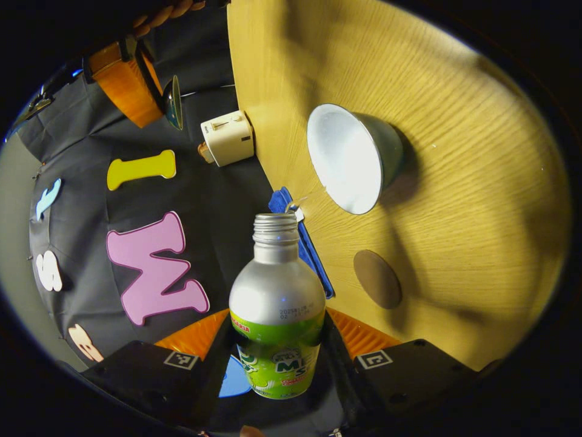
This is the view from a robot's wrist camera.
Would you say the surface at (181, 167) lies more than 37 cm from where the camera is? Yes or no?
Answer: Yes
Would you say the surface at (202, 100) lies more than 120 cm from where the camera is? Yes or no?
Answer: No
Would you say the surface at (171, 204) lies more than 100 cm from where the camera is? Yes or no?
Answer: No
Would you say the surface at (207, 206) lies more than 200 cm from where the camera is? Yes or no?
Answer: No
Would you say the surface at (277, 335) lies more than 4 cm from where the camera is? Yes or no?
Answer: Yes
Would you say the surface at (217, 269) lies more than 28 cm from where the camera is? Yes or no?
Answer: Yes
